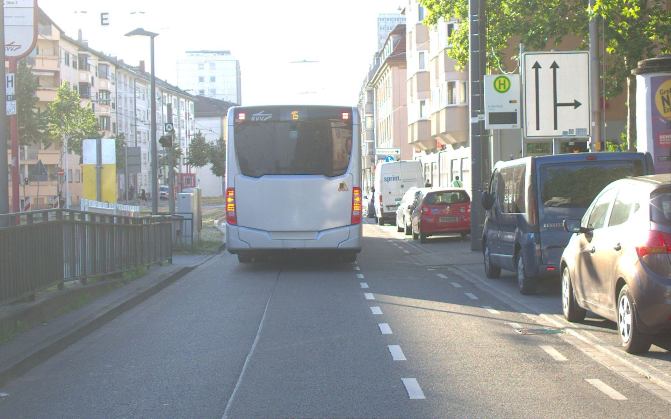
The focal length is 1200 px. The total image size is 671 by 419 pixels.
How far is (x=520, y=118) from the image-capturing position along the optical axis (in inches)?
905

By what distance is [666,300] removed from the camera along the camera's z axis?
10.3 meters

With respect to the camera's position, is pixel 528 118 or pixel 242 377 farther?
pixel 528 118

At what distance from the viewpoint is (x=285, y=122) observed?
2159 centimetres

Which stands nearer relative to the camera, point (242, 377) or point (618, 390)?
point (618, 390)

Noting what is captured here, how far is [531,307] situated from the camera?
15704 mm

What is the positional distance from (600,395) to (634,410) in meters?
0.60

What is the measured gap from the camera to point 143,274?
1836 centimetres

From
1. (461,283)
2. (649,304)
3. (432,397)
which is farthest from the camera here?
(461,283)

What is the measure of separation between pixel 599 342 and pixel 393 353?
2187 mm

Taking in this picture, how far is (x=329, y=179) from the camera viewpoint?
70.7 feet

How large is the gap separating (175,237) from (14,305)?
11742 mm

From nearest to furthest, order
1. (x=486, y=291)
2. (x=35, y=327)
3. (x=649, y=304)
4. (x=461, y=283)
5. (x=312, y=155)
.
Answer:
(x=649, y=304) → (x=35, y=327) → (x=486, y=291) → (x=461, y=283) → (x=312, y=155)

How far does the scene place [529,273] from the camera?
16796 millimetres

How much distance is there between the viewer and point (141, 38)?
2317cm

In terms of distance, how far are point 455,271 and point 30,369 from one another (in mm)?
13533

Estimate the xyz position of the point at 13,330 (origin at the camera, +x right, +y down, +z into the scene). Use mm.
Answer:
(-2921, 1141, 10939)

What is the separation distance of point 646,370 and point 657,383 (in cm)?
49

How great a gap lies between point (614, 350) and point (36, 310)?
221 inches

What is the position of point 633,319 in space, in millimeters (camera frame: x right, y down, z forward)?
(2709, 1029, 10819)

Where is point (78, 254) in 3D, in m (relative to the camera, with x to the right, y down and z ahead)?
(-3.10, 0.59, 14.58)

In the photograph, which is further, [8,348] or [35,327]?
[35,327]

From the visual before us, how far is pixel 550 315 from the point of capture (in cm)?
1436
